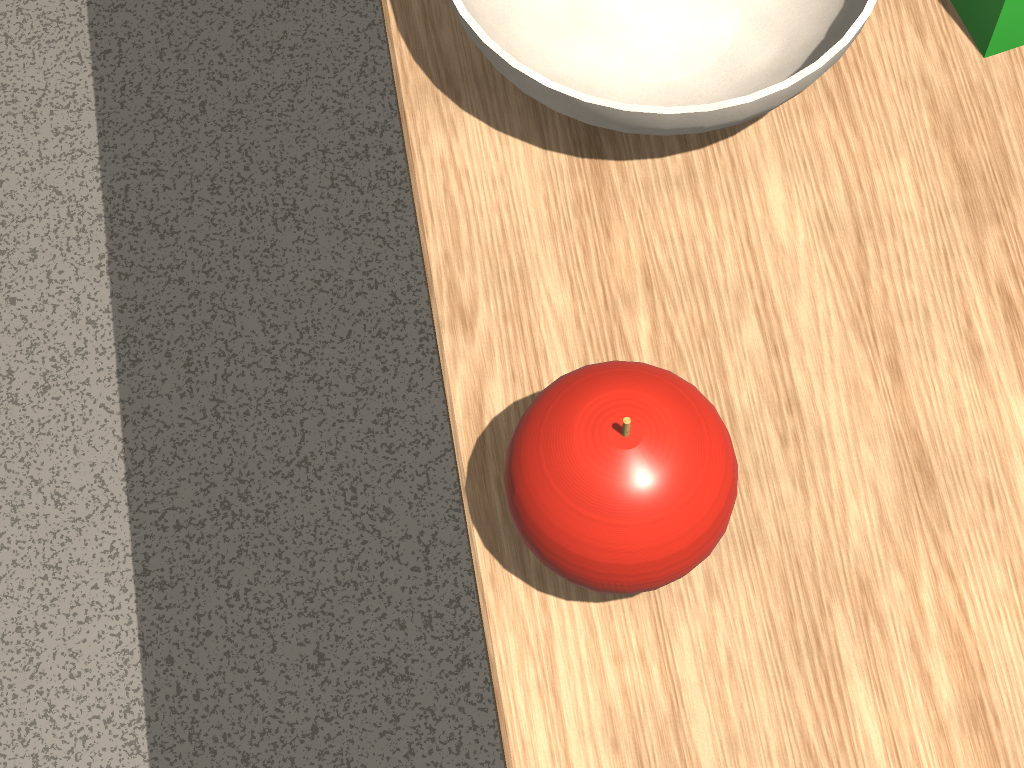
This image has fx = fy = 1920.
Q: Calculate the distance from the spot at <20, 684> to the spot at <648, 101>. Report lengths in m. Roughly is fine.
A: A string stretched from the spot at <20, 684> to the spot at <648, 101> would measure 1.04 metres.
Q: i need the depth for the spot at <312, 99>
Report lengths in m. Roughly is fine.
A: Along the camera's viewing axis, the spot at <312, 99> is 1.86 metres out.
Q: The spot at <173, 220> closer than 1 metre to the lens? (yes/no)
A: No.
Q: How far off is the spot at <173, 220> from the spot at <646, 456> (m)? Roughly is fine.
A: The direct distance between the spot at <646, 456> and the spot at <173, 220> works out to 1.26 metres.
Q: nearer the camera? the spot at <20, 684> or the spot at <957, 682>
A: Looking at the spot at <20, 684> and the spot at <957, 682>, what sits nearer the lens is the spot at <957, 682>.
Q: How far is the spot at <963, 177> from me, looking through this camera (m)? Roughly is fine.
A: In this image, the depth of the spot at <963, 177> is roughly 0.74 metres.
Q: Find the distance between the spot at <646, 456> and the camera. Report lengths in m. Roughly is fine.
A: Measured from the camera, the spot at <646, 456> is 0.62 metres away.
